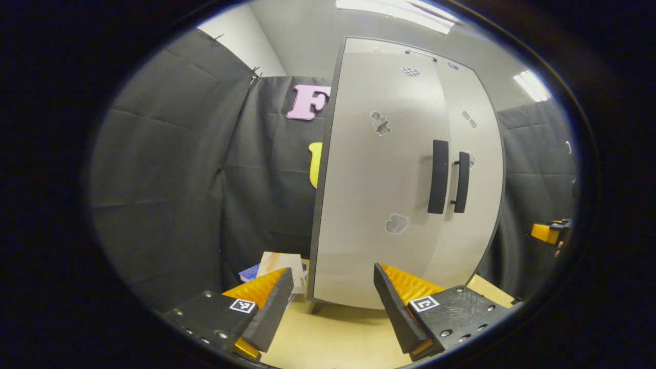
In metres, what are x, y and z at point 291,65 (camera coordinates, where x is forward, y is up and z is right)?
(1.951, 2.279, -0.607)

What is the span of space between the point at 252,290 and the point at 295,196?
69.9 centimetres

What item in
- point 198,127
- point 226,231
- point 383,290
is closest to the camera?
point 383,290

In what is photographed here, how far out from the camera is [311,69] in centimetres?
191.3

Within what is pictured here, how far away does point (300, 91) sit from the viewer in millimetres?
844

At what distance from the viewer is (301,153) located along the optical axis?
0.78 m

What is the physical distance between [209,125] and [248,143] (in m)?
0.26

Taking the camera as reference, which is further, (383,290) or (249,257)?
(249,257)

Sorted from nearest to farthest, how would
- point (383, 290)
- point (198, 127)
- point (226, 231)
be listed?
point (383, 290) < point (198, 127) < point (226, 231)

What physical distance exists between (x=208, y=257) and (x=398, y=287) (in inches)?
36.26

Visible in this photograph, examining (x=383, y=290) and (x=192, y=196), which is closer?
(x=383, y=290)

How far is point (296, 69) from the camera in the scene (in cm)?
195.0

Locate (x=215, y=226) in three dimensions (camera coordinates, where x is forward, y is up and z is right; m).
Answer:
(0.706, -0.246, -0.604)

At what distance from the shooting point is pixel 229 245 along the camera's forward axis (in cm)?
77.2

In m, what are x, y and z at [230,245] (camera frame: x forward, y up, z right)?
(0.773, -0.391, -0.563)

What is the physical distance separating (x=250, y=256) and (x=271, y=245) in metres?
0.17

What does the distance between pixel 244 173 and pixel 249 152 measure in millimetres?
129

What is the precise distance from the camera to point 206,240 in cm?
62.9

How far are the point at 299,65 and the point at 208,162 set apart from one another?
8.026ft

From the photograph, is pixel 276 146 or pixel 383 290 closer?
pixel 383 290

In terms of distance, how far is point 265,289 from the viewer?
0.299 feet

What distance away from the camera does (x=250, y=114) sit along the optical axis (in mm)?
792

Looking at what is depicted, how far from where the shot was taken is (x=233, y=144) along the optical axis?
2.574ft
